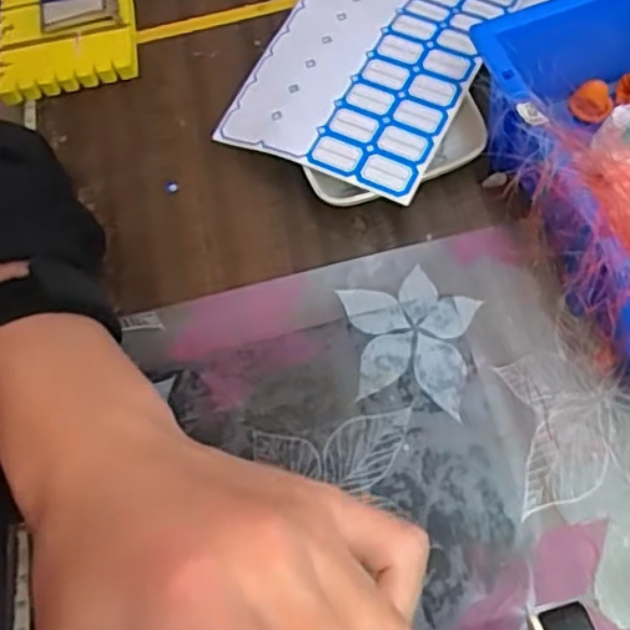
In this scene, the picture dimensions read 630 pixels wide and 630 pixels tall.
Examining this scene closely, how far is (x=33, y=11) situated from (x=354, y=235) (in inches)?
10.30

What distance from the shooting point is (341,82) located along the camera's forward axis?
0.396 meters

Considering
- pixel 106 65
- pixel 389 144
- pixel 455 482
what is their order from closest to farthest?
pixel 455 482 < pixel 389 144 < pixel 106 65

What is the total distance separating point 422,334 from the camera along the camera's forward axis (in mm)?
360

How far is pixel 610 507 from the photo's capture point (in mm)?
321

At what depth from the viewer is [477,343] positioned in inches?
13.95

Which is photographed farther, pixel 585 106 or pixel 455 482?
pixel 585 106

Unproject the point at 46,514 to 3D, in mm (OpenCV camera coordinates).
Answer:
(-78, 56, 245)

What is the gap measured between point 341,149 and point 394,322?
0.095 meters

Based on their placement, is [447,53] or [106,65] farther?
[106,65]

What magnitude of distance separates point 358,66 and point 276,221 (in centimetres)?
9.9

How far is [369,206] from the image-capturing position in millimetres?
389

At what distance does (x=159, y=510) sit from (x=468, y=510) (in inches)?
6.13

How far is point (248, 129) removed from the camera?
400mm

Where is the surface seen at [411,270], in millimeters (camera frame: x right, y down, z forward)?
(50, -24, 375)

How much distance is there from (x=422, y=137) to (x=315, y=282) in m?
0.094

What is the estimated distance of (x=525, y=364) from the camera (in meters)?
0.348

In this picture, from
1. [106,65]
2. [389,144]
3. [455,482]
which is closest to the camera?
[455,482]

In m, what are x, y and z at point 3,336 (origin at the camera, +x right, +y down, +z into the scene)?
(-0.109, 0.005, 0.283)

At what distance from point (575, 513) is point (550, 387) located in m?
0.054

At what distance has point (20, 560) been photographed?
355 millimetres

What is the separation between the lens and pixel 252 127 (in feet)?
1.309
